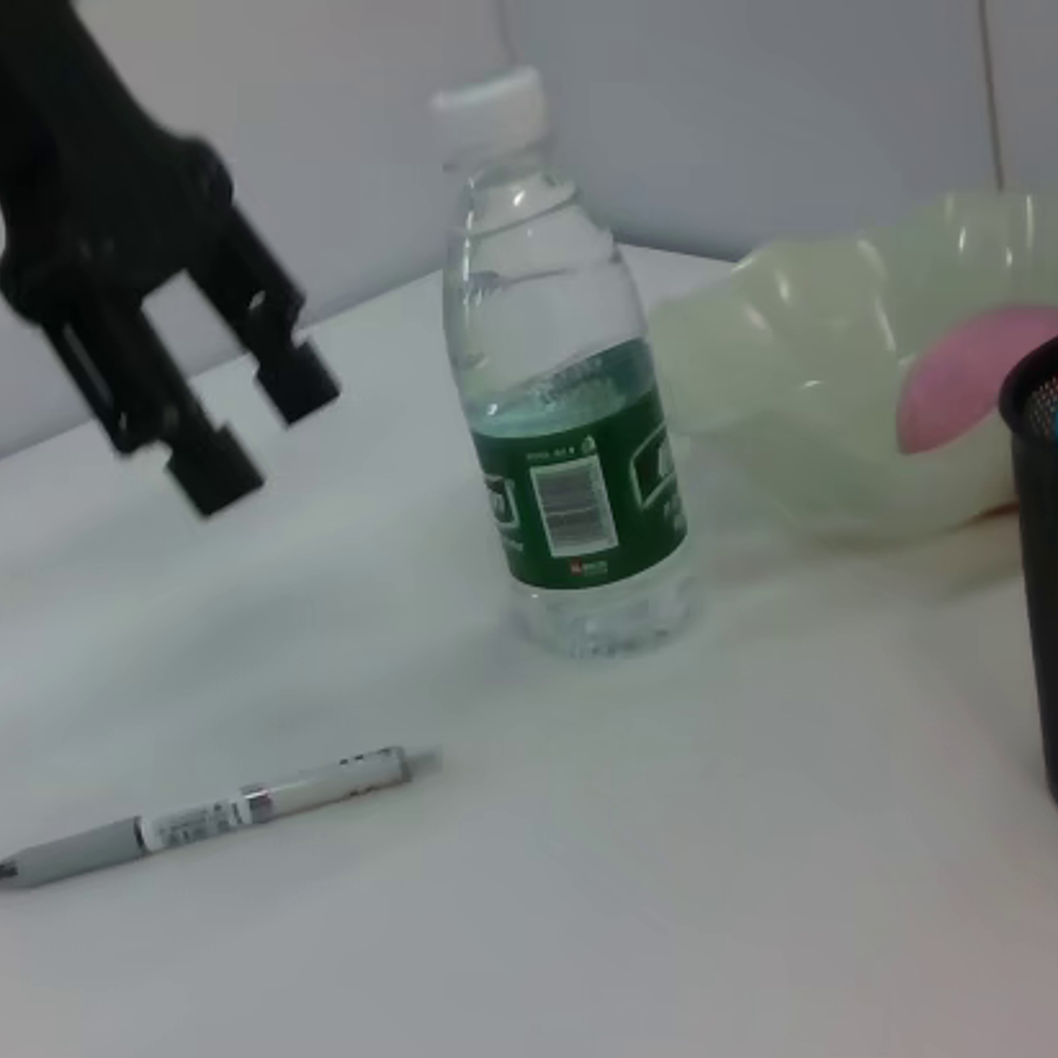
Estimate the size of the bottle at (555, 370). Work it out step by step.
Real size ≈ 17.8 cm
Edge pixels: (483, 82), (625, 649)
Apparent size = √((625 − 483)² + (649 − 82)²) = 585 px
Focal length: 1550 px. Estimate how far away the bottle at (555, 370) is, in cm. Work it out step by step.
Depth = focal length × real size / apparent size = 1550 × 17.8 / 585 = 47.2 cm
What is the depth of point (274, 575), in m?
0.637
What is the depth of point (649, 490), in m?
0.477
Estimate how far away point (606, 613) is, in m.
0.493
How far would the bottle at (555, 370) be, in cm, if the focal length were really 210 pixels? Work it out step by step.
Depth = focal length × real size / apparent size = 210 × 17.8 / 585 = 6.4 cm
